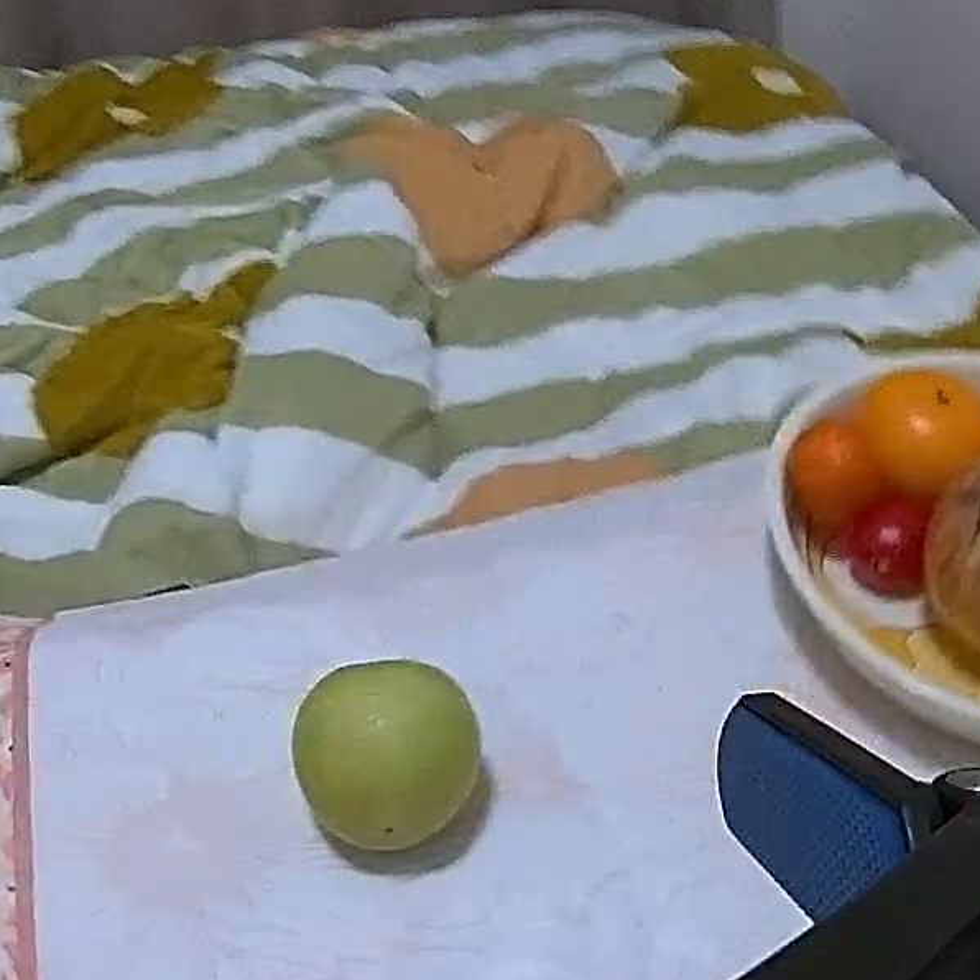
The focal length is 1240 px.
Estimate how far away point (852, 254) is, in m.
0.902
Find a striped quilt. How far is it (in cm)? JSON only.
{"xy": [13, 339], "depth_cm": 87.8}
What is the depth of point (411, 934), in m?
0.325
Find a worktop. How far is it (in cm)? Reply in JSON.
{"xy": [671, 869], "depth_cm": 33.4}
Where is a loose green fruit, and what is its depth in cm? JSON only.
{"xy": [387, 753], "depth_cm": 32.9}
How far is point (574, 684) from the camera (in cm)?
39.3
